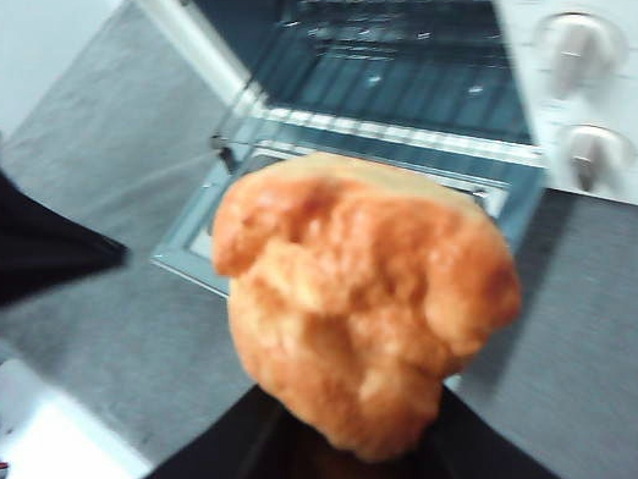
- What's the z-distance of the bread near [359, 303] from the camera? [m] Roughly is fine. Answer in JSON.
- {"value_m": 0.08}
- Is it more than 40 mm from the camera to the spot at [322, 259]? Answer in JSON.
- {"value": true}
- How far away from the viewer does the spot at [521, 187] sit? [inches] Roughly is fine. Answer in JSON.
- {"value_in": 14}
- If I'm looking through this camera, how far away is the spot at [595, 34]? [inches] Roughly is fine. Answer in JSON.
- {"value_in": 9}
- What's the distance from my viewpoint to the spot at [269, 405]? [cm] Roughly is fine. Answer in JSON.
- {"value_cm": 9}
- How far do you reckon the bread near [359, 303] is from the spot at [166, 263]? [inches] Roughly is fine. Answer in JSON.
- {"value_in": 17}
